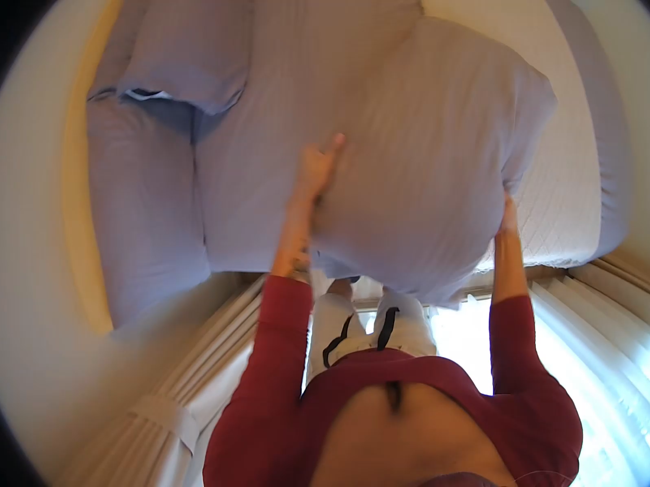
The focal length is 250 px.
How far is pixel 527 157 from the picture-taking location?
338 millimetres

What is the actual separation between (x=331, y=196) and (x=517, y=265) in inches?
13.85

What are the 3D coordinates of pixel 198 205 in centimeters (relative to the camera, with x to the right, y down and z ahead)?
(-38.7, -11.7, 68.9)

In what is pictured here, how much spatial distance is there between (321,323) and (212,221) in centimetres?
44.5

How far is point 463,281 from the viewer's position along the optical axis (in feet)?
1.362

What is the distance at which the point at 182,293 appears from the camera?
28.70 inches

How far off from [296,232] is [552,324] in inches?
43.57

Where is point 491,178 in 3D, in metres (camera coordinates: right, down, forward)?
(0.265, -0.107, 0.327)

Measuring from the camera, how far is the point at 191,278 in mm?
724

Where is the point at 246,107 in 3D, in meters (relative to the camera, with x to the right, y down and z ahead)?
(-0.230, -0.385, 0.614)

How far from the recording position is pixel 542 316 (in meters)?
0.757

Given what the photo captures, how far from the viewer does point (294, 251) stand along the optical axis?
0.368 metres

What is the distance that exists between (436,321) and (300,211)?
942 millimetres

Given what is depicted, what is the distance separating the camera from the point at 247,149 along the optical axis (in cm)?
63.5

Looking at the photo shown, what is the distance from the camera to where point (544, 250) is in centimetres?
53.5

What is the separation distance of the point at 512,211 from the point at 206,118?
832 millimetres

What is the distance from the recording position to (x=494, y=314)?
13.87 inches
